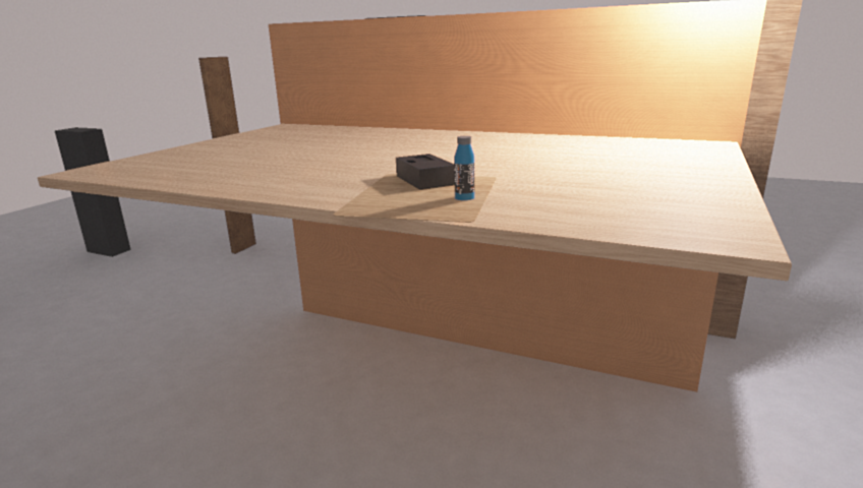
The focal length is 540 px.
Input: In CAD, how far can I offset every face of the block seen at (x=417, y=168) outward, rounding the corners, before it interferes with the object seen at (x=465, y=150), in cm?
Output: 8
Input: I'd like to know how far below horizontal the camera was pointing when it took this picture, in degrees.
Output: 21
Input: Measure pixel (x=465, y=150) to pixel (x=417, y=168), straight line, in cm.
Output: 15
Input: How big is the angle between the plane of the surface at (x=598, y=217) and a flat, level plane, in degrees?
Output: 0
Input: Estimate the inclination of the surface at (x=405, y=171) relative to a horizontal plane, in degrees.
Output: 90
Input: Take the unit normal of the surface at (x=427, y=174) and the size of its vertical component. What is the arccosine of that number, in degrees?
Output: 89
